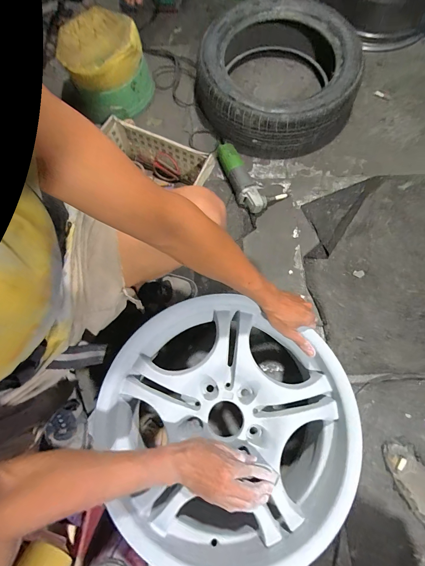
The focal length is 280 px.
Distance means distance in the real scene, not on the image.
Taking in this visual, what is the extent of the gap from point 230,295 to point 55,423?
1.707 feet

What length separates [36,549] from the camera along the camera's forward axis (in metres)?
0.532

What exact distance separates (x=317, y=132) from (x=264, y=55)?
485 millimetres

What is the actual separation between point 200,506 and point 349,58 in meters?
1.258

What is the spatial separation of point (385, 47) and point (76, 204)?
132.7 cm

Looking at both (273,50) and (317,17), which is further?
(273,50)

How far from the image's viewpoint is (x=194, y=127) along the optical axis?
0.918 m

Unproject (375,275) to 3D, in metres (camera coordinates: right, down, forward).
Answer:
(0.461, -0.021, 0.786)

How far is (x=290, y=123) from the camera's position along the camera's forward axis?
30.83 inches

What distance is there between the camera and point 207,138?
36.01 inches

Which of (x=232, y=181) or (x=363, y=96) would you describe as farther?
(x=363, y=96)

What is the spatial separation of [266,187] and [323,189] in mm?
177

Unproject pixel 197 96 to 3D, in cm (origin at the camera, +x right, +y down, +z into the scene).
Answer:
(-5.2, -62.2, 90.8)

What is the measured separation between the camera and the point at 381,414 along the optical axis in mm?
702

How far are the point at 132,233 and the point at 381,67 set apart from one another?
1.218 meters

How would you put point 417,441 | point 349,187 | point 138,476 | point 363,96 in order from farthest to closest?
point 363,96
point 349,187
point 417,441
point 138,476

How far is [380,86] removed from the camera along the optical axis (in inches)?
39.61

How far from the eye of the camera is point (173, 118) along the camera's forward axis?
3.071 ft

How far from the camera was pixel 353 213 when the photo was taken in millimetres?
825

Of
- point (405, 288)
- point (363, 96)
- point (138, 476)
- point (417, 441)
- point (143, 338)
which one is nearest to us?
point (138, 476)

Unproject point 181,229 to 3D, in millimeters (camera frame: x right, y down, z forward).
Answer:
(-37, -65, 334)

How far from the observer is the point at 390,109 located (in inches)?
37.23

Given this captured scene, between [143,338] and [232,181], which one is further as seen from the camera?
[232,181]
